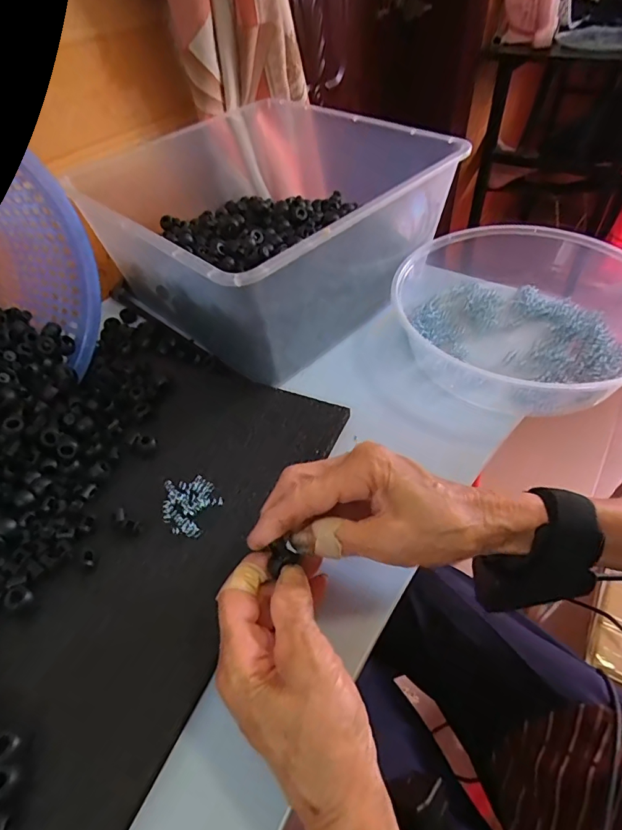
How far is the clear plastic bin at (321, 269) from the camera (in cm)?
49.0
